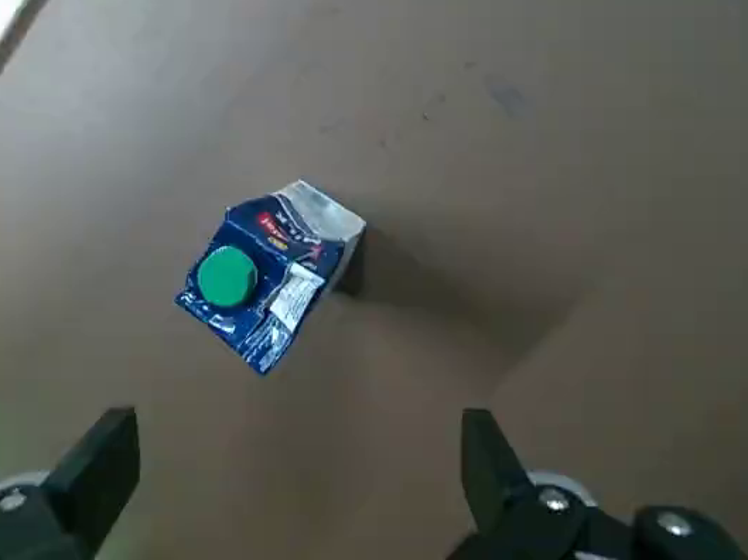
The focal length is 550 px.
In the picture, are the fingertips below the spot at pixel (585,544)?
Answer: no
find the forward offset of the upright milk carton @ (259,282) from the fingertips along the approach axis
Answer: 15.8 cm
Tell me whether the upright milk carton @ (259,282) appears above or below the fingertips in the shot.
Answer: above
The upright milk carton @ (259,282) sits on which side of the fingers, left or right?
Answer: left
